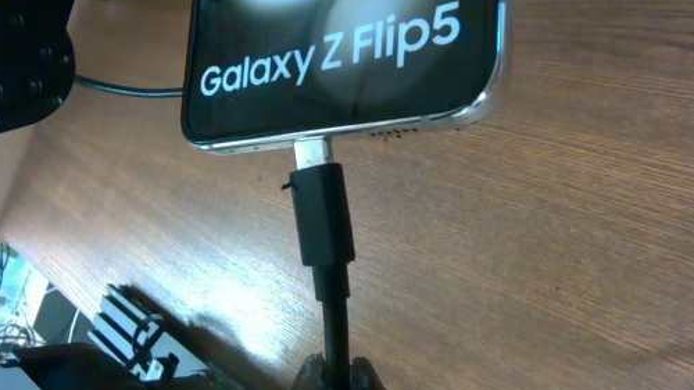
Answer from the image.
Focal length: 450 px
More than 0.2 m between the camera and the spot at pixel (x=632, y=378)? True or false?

True

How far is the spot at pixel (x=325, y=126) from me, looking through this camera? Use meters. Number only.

0.09

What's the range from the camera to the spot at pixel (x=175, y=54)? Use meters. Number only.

0.54

